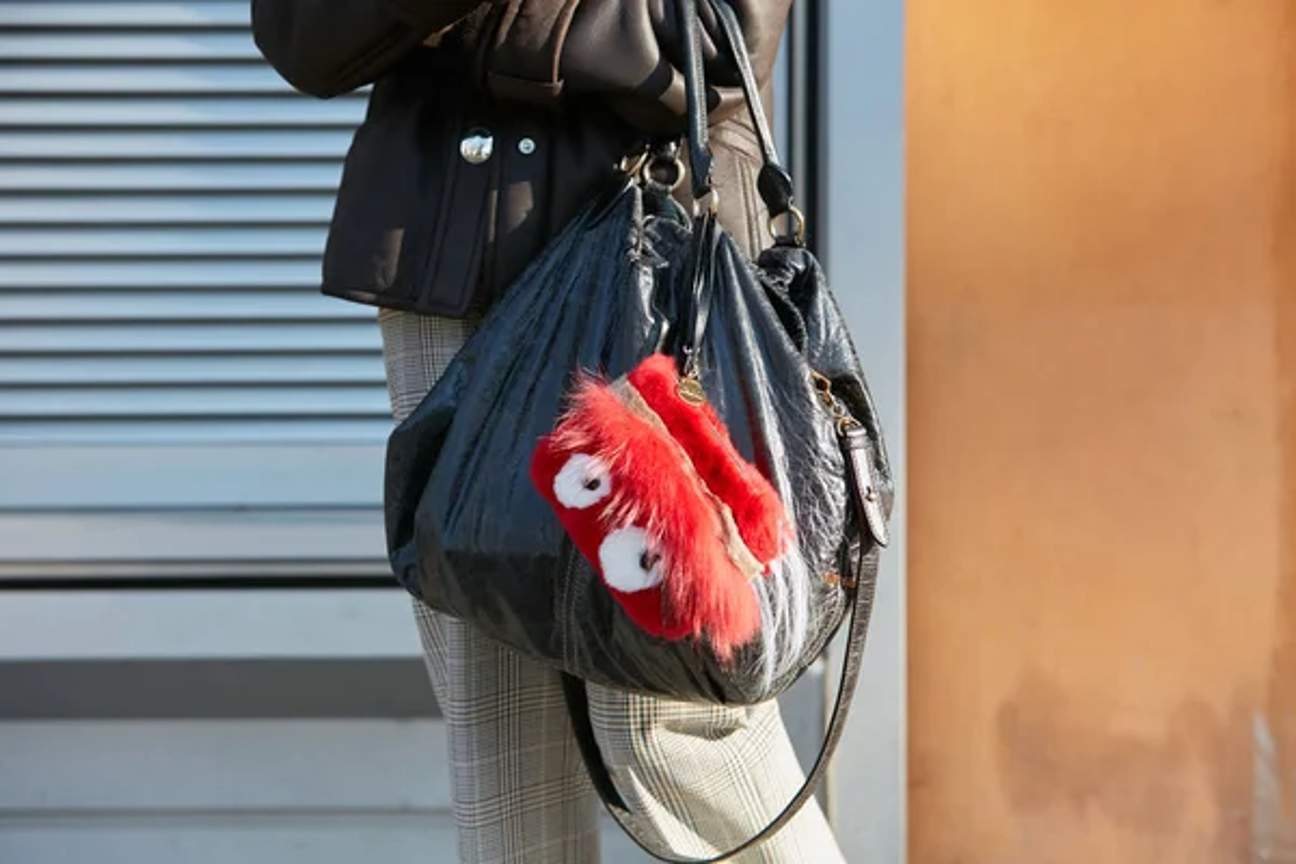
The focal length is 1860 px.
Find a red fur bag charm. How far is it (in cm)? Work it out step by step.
Pixel: (664, 506)
Endpoints: (584, 381), (748, 640)
Apparent span = √((748 - 584)² + (640 - 381)²) = 307 px
Actual span ≈ 23.1 cm
Distance from the camera = focal length × actual span / apparent span = 1860 × 23.1 / 307 = 140.0 cm
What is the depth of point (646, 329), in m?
1.517
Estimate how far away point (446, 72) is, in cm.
171.4
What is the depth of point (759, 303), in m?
1.538
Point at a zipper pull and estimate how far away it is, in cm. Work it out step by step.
Pixel: (856, 463)
Endpoints: (817, 372), (886, 545)
Apparent span = √((886 - 817)² + (545 - 372)²) = 186 px
Actual span ≈ 15.4 cm
Distance from the camera = focal length × actual span / apparent span = 1860 × 15.4 / 186 = 154.0 cm
